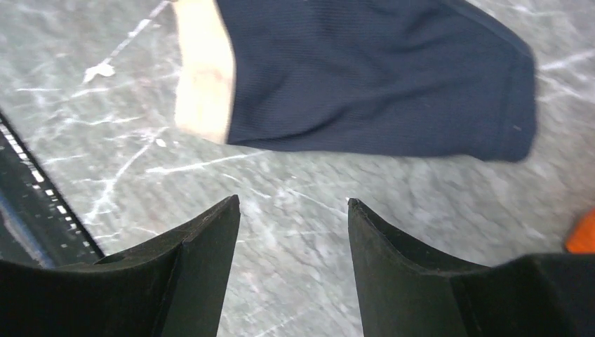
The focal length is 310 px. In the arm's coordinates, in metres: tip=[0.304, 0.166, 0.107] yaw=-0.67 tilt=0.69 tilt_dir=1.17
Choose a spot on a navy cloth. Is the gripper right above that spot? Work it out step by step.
Navy cloth: at (389, 77)
Where the gripper would land: (323, 165)
Gap right in the image ≈ 0.047 m
Gap up in the image ≈ 0.066 m
Image right, in the arm's axes = (cos(yaw), sin(yaw)) = (cos(-0.67), sin(-0.67)) = (0.784, -0.621)
Image up, in the arm's axes = (-sin(yaw), cos(yaw)) = (0.621, 0.784)
Move = gap right * image right + gap up * image up = 0.047 * (0.784, -0.621) + 0.066 * (0.621, 0.784) = (0.078, 0.023) m
Goal = tip + move = (0.304, 0.166) + (0.078, 0.023) = (0.382, 0.189) m
Distance to move = sqrt(0.078^2 + 0.023^2) = 0.081 m
Lined up (within 0.02 m)? 0.081 >= 0.02, so no
